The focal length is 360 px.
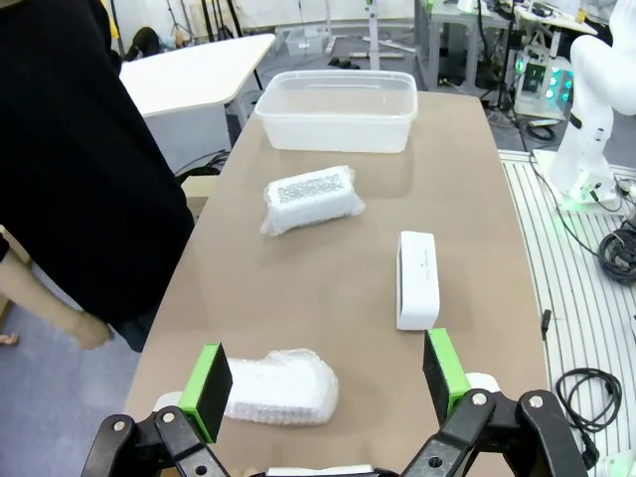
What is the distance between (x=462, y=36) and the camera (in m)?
2.260

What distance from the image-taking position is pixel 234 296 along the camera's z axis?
549 millimetres

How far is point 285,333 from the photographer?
50.2 cm

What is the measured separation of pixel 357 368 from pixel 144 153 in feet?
1.655

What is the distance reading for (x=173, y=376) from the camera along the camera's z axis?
0.469m

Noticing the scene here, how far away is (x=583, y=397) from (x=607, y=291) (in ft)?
0.860

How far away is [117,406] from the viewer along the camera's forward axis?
134.3 cm

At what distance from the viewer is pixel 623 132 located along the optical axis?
83.17 inches

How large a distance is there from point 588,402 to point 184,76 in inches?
58.15

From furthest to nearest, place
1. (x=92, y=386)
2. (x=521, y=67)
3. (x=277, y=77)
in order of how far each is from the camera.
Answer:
(x=521, y=67) → (x=92, y=386) → (x=277, y=77)

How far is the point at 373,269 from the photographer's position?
55.7cm

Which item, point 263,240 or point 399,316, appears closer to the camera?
point 399,316

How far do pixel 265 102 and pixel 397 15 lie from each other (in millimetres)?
3966

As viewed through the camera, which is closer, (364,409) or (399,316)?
(364,409)

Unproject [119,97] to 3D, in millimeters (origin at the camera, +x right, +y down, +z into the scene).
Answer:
(-327, -238, 489)

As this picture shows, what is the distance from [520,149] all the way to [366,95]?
171.0 centimetres

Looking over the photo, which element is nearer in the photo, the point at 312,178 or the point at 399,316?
the point at 399,316

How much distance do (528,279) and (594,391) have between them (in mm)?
276

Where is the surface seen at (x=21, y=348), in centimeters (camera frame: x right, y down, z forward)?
(-177.2, 61.4, 153.9)

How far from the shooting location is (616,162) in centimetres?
187.6

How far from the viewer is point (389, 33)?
3610mm

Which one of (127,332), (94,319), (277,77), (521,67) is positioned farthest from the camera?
(521,67)

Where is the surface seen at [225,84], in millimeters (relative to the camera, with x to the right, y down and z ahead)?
(-300, -497, 1026)
